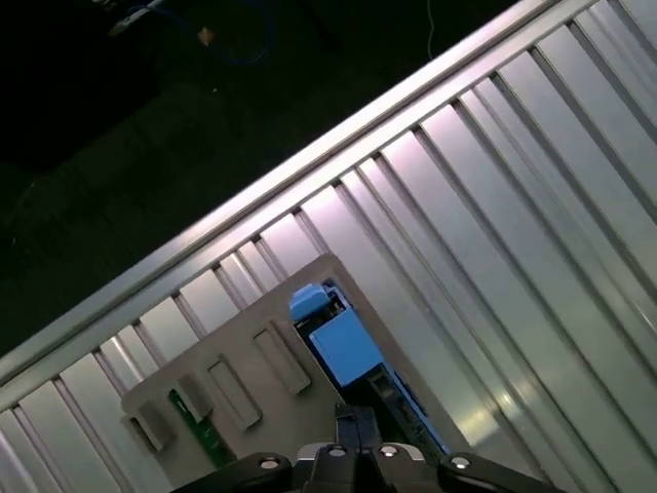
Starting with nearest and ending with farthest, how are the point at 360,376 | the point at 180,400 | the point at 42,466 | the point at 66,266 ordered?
the point at 360,376 → the point at 180,400 → the point at 42,466 → the point at 66,266

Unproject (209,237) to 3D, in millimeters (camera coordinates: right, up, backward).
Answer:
(-98, 11, -334)

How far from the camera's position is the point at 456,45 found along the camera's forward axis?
33.4 centimetres

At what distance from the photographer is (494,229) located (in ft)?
1.078

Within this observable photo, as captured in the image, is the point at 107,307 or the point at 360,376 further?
the point at 107,307

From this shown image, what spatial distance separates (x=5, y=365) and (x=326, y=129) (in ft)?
3.143

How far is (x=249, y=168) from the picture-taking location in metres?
1.132

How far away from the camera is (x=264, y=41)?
1154 millimetres

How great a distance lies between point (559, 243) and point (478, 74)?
0.154 meters

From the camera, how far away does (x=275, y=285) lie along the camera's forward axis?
0.326m

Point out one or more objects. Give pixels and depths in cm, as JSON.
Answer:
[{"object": "disk", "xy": [345, 345], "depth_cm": 16.8}, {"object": "rail", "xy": [308, 171], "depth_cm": 33.8}]

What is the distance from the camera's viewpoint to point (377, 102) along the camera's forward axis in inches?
13.10

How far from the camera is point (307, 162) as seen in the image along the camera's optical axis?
12.99 inches

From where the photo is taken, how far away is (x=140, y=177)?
113.3cm

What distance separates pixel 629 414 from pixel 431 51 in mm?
1092

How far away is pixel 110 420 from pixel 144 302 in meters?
0.098

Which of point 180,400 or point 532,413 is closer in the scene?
point 180,400

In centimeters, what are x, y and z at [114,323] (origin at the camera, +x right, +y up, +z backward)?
(-17.4, -5.8, -32.6)
